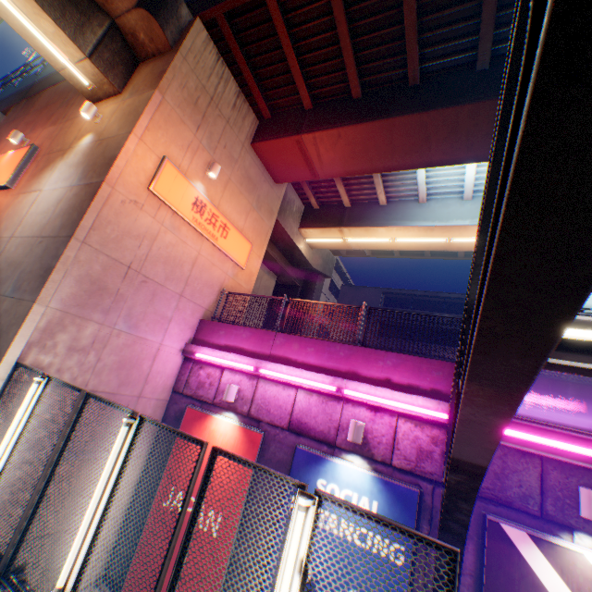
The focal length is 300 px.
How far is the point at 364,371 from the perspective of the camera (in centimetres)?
697

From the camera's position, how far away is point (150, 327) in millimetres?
8148

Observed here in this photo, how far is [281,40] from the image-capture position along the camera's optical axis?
349 inches

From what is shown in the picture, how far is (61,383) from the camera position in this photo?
193 inches

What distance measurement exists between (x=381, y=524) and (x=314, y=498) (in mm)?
592

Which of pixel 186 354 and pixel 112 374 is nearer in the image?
pixel 112 374

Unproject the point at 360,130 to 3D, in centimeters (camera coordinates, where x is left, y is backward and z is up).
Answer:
(-205, -942, 526)

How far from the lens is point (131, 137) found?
7238mm

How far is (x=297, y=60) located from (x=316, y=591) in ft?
44.8

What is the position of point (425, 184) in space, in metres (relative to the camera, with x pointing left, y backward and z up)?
(-5.63, -12.83, 4.83)

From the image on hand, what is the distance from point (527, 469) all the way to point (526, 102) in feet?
21.9

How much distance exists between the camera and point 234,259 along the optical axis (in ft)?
35.6

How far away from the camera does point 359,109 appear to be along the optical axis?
9.52 m

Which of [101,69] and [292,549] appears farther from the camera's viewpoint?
[101,69]

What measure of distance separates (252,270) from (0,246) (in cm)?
739

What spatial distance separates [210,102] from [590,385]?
38.7ft

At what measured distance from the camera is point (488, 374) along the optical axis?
1560 mm

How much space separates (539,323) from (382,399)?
561 cm

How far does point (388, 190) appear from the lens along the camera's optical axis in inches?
535

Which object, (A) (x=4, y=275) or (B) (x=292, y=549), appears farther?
(A) (x=4, y=275)

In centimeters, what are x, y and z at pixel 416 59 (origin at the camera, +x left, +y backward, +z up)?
(-340, -833, 665)

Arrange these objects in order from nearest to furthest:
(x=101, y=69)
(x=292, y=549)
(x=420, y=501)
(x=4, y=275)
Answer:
(x=292, y=549) < (x=420, y=501) < (x=4, y=275) < (x=101, y=69)

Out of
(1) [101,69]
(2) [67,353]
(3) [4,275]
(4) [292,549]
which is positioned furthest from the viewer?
(1) [101,69]
